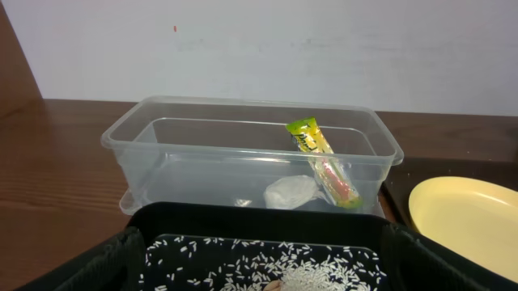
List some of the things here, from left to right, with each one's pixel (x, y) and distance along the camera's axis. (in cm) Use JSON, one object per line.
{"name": "clear plastic container", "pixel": [195, 150], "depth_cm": 27.2}
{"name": "white plastic bag", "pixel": [289, 192], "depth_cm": 30.8}
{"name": "green yellow snack packet", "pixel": [309, 137], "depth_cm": 33.7}
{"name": "yellow plate", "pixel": [477, 220], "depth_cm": 31.8}

